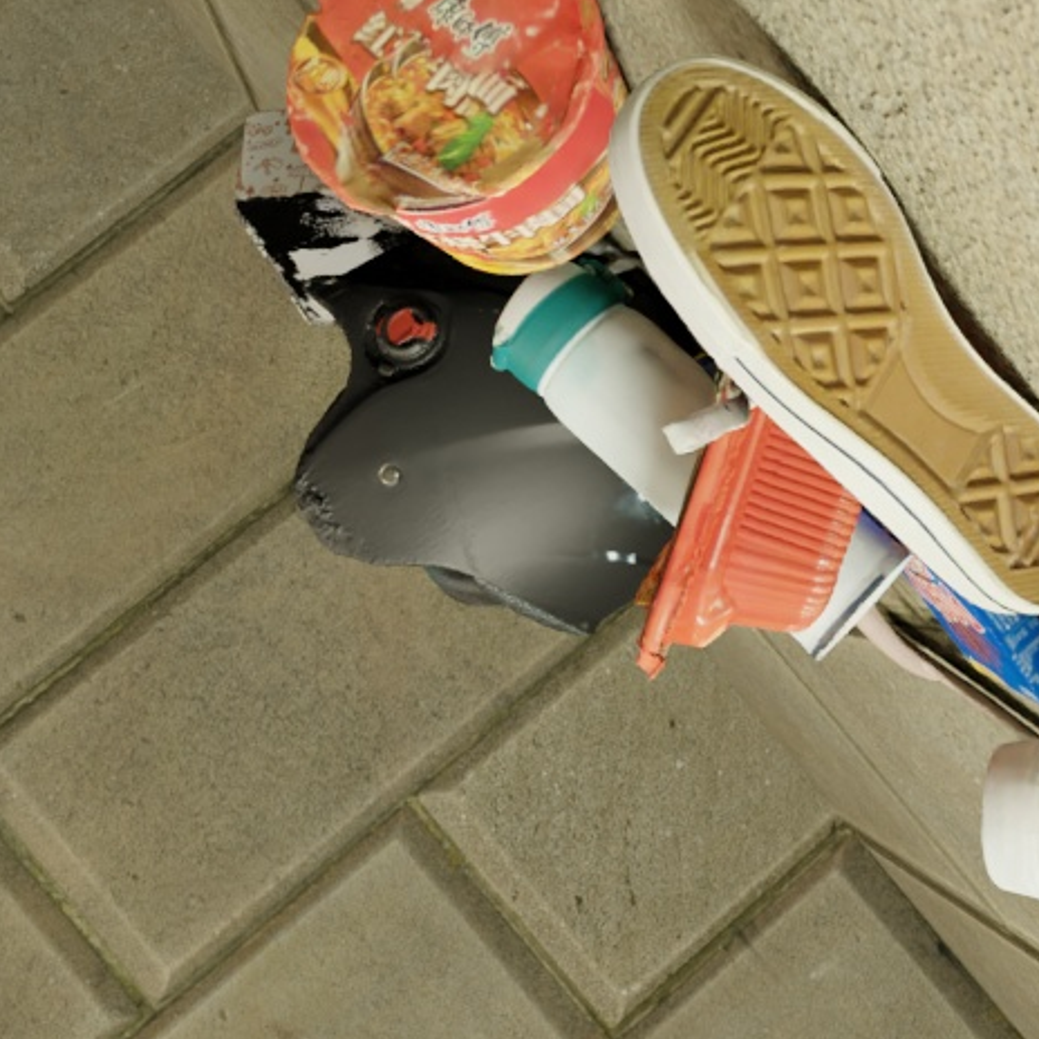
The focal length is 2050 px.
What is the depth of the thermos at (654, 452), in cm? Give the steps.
Opposite edges: (508, 299), (860, 624)
True size across the view: about 22.7 cm
Apparent size = sqrt((860 - 508)^2 + (624 - 299)^2) = 479 px
Distance = focal length * true size / apparent size = 2050 * 22.7 / 479 = 97.2 cm
